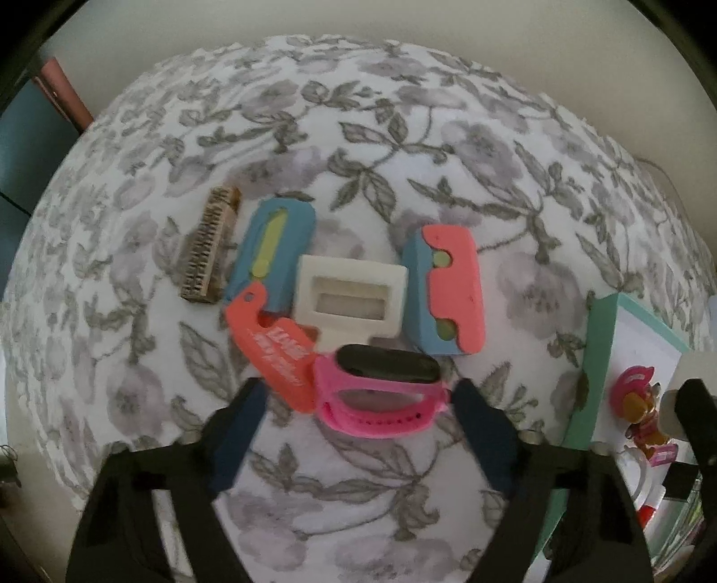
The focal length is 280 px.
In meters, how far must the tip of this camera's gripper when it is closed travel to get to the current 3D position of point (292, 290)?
0.057

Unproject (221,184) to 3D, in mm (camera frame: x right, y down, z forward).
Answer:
(-102, -93, 175)

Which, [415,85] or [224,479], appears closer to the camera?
[224,479]

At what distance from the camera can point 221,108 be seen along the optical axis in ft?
0.673

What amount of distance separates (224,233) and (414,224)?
120mm

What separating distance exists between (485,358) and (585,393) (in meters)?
0.076

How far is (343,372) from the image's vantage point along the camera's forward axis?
10.1 cm

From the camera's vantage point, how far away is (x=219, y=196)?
15.7cm

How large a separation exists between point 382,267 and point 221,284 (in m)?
0.101

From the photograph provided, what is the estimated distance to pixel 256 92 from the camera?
208 millimetres

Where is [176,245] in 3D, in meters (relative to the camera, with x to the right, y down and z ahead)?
(-0.130, -0.046, 0.164)

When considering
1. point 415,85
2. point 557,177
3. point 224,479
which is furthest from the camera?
point 415,85

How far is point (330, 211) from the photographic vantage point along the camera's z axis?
16.5 centimetres

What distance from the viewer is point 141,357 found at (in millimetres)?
146

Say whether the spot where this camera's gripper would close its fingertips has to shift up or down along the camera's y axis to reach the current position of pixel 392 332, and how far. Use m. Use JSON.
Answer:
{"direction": "up", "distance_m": 0.024}

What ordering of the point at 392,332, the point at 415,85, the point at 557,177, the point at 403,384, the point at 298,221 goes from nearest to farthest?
1. the point at 403,384
2. the point at 392,332
3. the point at 298,221
4. the point at 557,177
5. the point at 415,85

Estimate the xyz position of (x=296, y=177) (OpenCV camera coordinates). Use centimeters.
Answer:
(-4.2, -9.0, 17.2)

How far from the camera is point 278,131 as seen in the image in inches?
7.38

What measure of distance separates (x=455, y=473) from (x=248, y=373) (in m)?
0.130

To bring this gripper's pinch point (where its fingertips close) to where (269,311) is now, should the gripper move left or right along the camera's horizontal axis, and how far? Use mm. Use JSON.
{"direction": "left", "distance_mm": 44}

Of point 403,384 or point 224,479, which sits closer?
point 224,479

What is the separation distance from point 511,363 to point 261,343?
5.42 inches

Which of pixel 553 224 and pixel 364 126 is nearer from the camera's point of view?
pixel 553 224

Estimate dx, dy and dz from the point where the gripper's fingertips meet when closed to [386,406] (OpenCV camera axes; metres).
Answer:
(0.016, 0.016, 0.006)

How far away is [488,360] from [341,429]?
0.291ft

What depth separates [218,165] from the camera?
182mm

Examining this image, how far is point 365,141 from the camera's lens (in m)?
0.180
